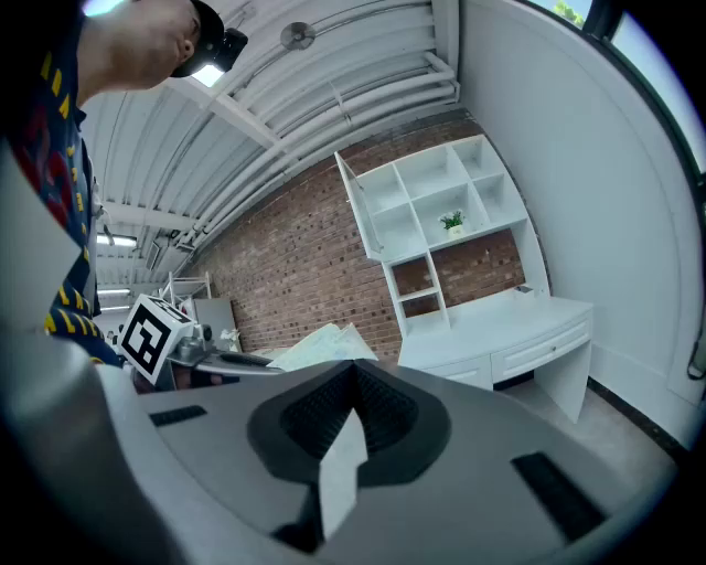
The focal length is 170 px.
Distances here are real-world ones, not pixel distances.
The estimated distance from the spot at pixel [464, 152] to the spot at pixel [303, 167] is 1.54 metres.
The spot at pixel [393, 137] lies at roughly 1.30 metres from the camera.
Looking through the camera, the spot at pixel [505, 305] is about 0.87 metres away.
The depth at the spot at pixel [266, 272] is 1.79 metres.
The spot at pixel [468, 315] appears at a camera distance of 0.99 metres.
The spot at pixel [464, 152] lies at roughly 0.93 metres from the camera.
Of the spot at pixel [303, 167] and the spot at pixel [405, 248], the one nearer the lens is the spot at pixel [405, 248].
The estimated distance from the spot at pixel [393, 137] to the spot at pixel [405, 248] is 1.14 metres.
